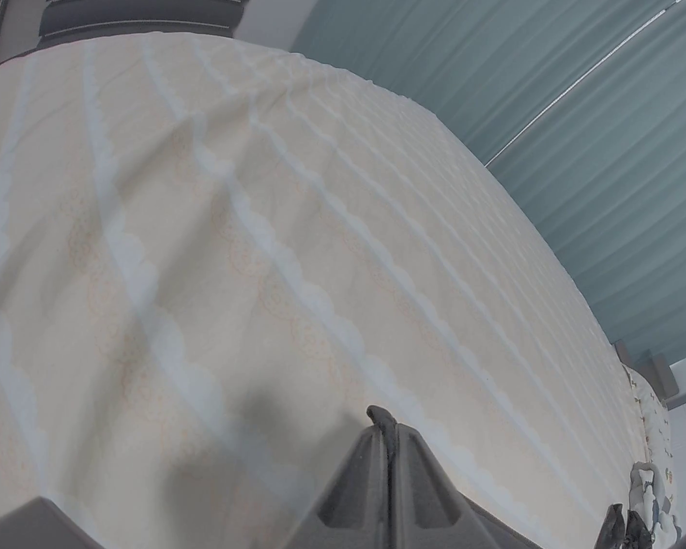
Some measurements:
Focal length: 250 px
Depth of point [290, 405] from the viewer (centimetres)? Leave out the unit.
10.8
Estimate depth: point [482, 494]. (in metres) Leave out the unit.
0.114
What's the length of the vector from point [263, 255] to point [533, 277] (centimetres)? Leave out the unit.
51.6
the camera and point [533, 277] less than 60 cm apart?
yes
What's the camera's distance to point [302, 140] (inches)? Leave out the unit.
9.8
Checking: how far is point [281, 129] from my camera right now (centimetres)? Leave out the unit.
24.3
